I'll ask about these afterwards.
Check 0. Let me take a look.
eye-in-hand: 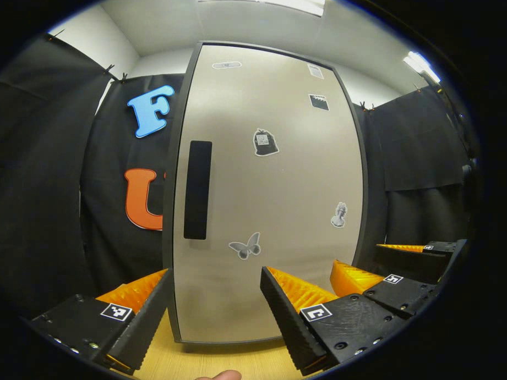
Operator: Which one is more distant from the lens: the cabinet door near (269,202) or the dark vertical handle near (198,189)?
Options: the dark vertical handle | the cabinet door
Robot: the cabinet door
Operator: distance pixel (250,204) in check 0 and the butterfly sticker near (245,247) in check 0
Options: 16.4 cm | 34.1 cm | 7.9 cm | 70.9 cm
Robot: 7.9 cm
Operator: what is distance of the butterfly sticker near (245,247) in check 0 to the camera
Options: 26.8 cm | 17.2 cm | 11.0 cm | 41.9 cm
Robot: 26.8 cm
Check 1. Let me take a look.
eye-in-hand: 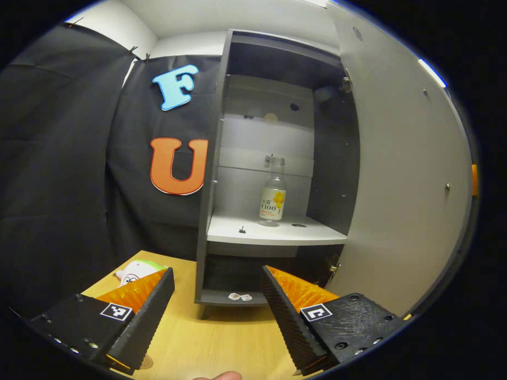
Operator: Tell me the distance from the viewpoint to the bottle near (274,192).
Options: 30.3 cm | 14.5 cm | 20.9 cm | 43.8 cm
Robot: 43.8 cm
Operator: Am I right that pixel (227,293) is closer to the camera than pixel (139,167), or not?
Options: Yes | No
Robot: Yes
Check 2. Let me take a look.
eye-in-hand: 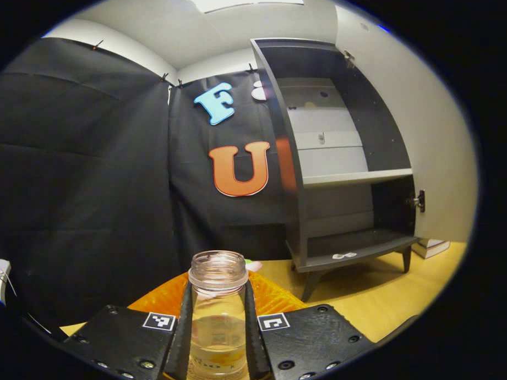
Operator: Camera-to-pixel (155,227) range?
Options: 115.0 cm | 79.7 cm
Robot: 79.7 cm
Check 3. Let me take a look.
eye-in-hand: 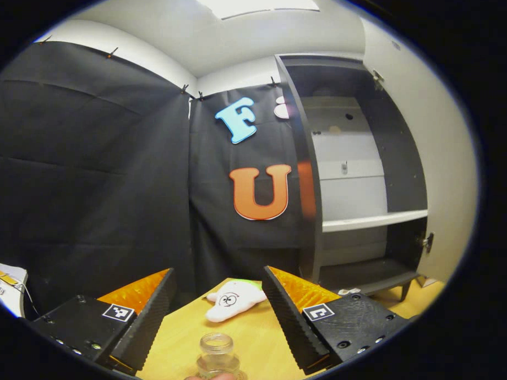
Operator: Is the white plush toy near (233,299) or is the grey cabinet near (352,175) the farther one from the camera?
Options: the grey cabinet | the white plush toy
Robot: the grey cabinet
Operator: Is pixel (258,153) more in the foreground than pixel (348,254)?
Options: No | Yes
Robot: No
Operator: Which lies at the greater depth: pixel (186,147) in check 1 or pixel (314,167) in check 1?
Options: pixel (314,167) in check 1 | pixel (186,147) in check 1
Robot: pixel (186,147) in check 1
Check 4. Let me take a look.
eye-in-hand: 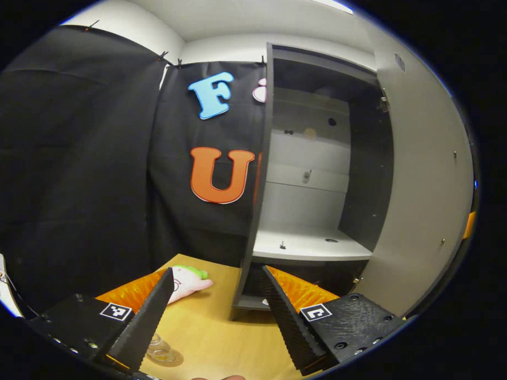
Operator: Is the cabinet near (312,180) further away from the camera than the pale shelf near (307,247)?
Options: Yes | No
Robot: Yes
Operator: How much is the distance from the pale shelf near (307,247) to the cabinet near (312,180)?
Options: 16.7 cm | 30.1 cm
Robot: 30.1 cm
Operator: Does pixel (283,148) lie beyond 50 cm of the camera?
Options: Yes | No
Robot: Yes
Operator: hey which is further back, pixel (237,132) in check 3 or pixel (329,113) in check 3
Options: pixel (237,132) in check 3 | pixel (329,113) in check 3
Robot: pixel (237,132) in check 3
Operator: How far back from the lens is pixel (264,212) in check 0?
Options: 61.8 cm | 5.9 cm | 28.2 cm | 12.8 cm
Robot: 28.2 cm
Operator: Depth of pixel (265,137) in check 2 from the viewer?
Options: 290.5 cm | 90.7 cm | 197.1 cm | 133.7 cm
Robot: 90.7 cm
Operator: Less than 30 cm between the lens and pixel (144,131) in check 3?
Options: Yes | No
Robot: No
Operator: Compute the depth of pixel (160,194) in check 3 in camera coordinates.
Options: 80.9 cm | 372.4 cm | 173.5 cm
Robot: 80.9 cm
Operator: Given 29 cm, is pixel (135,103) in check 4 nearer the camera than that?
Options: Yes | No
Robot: No
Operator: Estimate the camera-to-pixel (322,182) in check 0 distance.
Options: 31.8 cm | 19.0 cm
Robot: 31.8 cm
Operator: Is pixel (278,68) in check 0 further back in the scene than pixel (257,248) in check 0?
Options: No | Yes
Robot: Yes
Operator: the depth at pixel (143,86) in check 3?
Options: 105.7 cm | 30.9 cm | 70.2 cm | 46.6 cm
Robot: 70.2 cm
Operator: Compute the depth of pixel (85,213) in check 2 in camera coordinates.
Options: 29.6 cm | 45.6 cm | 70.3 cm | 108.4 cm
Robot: 45.6 cm
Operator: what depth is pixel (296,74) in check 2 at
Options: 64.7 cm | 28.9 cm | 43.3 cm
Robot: 64.7 cm
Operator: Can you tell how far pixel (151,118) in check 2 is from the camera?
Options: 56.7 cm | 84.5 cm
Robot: 84.5 cm
